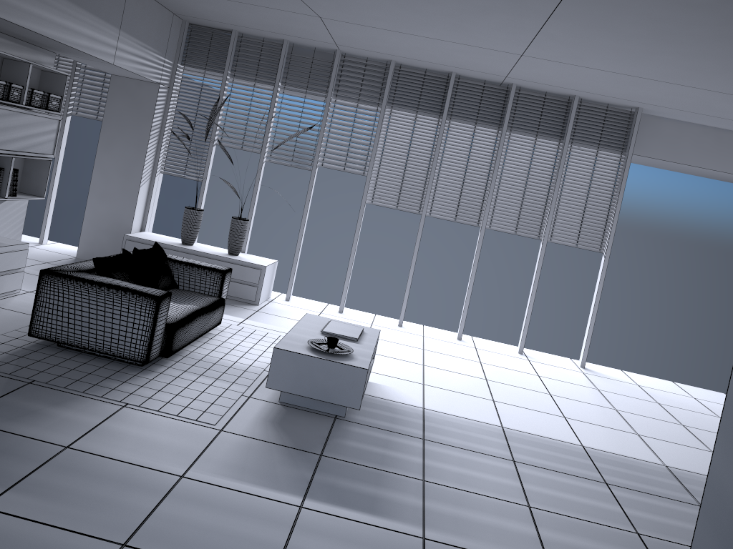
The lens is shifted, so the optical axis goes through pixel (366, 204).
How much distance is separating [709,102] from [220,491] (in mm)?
5722

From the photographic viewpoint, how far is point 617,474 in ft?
14.1

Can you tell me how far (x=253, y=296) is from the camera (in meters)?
6.99

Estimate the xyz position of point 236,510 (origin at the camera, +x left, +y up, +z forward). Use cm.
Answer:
(60, -141, 289)

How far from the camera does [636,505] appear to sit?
3847mm

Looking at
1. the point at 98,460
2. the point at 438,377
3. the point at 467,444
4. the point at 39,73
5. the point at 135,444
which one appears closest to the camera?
the point at 98,460

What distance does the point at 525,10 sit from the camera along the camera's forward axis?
4.59 meters

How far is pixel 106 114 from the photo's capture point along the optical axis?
745 centimetres

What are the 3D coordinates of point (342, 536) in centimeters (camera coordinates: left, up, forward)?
(11, -151, 287)

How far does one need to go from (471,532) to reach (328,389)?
1.37m

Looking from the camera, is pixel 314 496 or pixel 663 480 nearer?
pixel 314 496

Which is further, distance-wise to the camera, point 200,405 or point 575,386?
point 575,386

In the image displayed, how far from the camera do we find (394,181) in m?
7.54

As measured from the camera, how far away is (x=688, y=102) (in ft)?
21.1

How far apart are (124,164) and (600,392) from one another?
583 cm

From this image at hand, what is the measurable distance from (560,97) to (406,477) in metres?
5.15

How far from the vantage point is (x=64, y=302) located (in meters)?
4.34

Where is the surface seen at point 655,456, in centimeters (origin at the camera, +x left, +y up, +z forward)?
(-220, -192, 480)

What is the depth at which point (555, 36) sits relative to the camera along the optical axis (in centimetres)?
509

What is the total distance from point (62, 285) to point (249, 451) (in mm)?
1853

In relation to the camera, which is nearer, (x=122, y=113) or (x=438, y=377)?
(x=438, y=377)

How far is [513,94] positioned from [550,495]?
4.68 meters

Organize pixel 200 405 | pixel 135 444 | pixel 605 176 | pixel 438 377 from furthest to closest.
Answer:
pixel 605 176
pixel 438 377
pixel 200 405
pixel 135 444
